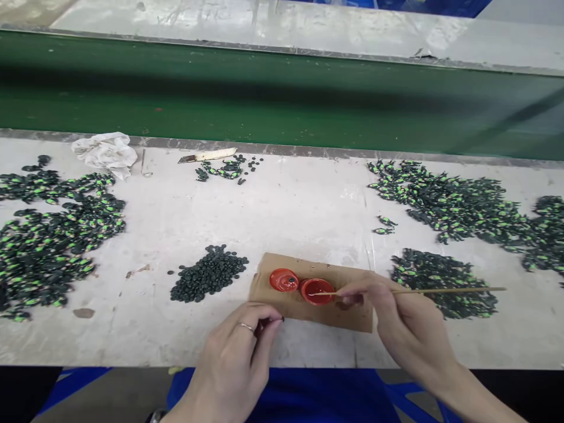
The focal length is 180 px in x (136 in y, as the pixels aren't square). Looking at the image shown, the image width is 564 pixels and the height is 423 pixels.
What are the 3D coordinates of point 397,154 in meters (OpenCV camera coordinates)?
(0.222, -0.148, 0.394)

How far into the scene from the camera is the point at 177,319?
0.215 m

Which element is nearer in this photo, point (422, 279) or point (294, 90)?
point (422, 279)

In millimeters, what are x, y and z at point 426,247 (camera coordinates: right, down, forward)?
(224, 76, 324)

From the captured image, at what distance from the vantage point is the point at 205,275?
0.232 meters

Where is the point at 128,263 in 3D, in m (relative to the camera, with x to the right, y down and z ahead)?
(-0.214, 0.096, 0.226)

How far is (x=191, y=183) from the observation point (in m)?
0.288

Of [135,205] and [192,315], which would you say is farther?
[135,205]

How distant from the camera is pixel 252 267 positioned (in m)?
0.257

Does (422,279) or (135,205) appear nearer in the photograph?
(135,205)

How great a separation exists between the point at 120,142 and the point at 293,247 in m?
0.355

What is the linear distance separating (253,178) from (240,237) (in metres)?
0.136

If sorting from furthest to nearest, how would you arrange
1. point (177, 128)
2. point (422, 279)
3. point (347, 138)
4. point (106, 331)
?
point (347, 138)
point (177, 128)
point (422, 279)
point (106, 331)

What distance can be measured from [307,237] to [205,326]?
0.676ft

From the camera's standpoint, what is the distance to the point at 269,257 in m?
0.268

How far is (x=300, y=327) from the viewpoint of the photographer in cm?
24.0

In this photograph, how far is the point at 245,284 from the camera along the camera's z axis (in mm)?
247

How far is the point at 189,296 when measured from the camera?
0.224m

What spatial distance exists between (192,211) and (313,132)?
320mm

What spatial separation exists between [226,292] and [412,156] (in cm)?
46.7

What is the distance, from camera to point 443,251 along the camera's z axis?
327 millimetres

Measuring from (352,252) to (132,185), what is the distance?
1.232ft

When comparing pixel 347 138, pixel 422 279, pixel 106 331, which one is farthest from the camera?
pixel 347 138
